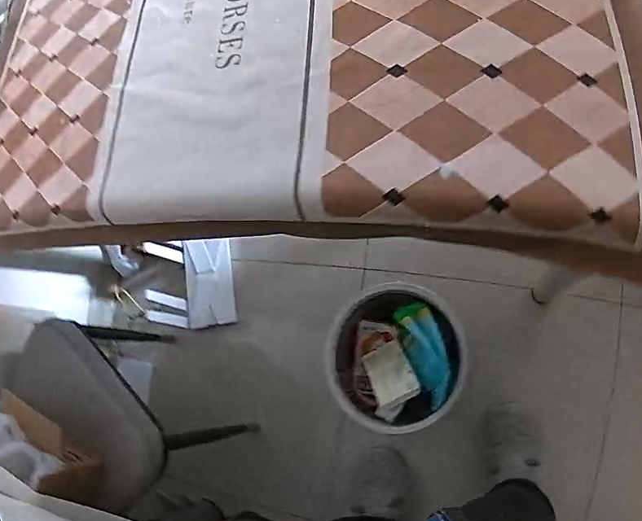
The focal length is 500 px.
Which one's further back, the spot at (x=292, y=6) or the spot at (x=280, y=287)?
The spot at (x=280, y=287)
